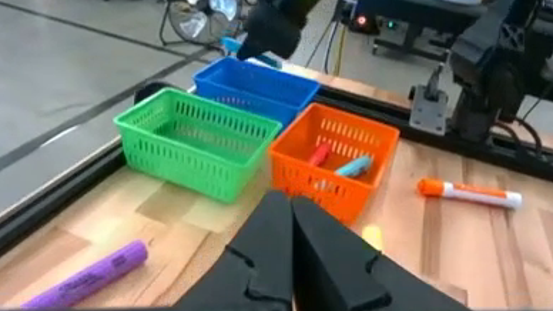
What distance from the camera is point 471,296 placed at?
16.50 inches

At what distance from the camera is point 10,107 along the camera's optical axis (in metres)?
2.122

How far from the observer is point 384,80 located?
124.08 inches

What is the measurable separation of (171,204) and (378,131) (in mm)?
261

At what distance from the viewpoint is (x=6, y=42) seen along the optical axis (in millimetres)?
2743

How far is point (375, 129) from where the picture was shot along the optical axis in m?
0.562

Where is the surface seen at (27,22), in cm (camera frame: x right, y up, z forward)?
(-174.0, 93.1, 308.3)

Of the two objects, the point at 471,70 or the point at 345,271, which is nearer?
the point at 345,271

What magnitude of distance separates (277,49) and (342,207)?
17.8 cm

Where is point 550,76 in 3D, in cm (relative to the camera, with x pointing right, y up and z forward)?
(52.1, 15.1, 89.5)

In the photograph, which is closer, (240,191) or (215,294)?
(215,294)

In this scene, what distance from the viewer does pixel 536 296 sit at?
0.435m

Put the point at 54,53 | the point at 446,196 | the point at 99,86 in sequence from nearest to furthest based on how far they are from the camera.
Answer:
the point at 446,196 → the point at 99,86 → the point at 54,53

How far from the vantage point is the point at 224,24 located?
315.9 centimetres

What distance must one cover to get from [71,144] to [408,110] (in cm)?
165.5

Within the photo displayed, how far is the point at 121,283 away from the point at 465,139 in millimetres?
501

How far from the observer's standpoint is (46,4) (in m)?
3.474

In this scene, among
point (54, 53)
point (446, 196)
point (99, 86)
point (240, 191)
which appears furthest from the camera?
point (54, 53)

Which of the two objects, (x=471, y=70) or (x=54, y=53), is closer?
(x=471, y=70)

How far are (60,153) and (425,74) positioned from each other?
251.8 cm

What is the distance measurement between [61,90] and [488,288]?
93.88 inches

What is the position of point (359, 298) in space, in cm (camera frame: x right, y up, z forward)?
(1.1, -1.9, 6.3)

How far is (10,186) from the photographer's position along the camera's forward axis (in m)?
1.674
